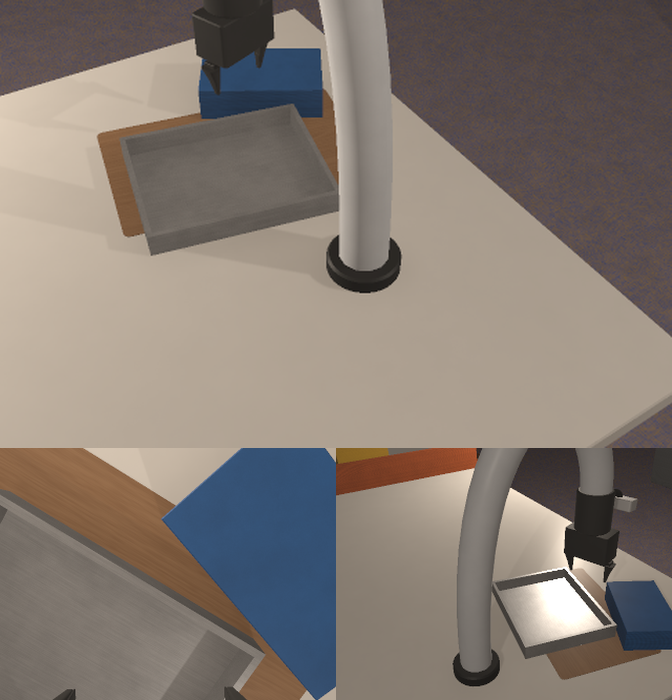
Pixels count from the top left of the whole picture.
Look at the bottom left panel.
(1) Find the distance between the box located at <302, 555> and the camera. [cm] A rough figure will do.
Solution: 18 cm
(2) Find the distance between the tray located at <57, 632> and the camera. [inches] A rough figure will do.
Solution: 10 in
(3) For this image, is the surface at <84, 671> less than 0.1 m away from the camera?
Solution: no
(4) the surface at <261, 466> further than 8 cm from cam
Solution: yes
